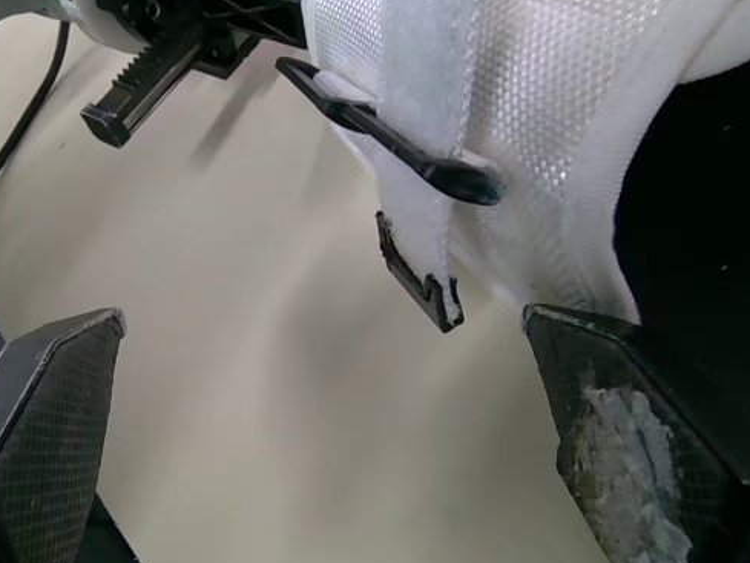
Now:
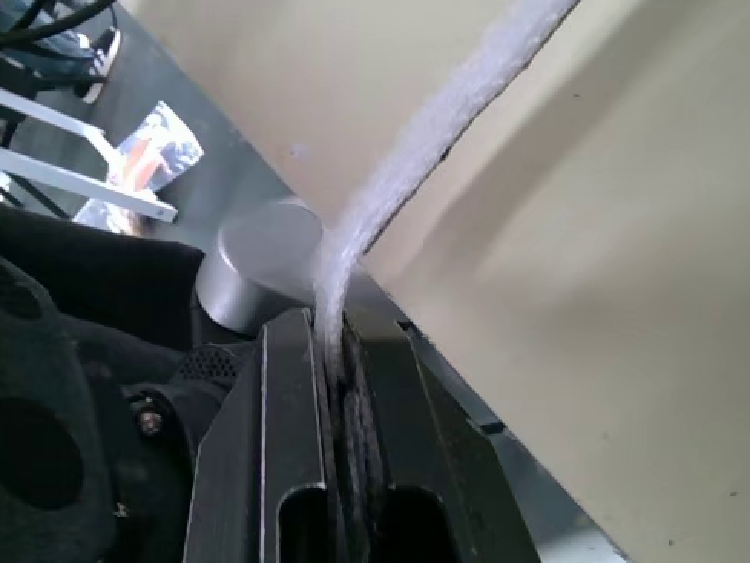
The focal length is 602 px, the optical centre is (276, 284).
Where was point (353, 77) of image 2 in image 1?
hidden
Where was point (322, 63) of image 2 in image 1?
hidden
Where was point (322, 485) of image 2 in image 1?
on the gripper
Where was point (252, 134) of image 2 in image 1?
hidden
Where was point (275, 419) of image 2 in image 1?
on the gripper
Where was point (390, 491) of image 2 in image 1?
on the gripper
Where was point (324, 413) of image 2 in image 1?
on the gripper
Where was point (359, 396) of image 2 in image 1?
on the gripper
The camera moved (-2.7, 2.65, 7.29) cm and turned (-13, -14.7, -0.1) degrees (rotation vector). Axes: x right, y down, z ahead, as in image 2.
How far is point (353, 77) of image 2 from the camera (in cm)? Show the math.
Same point in image 1: hidden, so can't triangulate
Depth by eye ≈ 16.0 cm
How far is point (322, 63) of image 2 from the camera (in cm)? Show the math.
Same point in image 1: hidden, so can't triangulate
Depth by eye ≈ 17.1 cm
